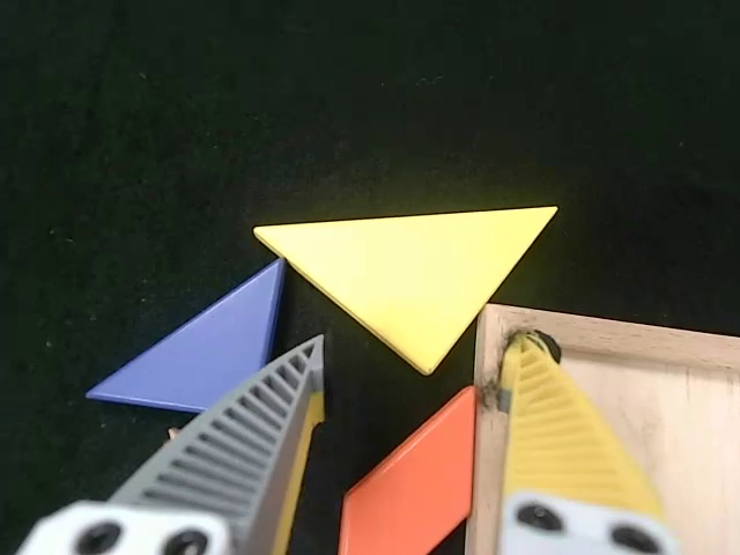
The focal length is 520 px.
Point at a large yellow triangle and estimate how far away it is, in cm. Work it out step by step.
Location: (414, 278)
Edge pixels: (405, 217), (415, 366)
Size in the image = √((415 - 405)² + (366 - 217)²) = 149 px
Physical size ≈ 4.5 cm
Distance = focal length · physical size / size in the image = 520 · 4.5 / 149 = 15.7 cm
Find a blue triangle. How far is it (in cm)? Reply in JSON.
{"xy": [206, 357], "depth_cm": 14.4}
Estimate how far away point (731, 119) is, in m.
0.18
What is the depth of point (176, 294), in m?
0.16
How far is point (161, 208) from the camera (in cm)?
16.4
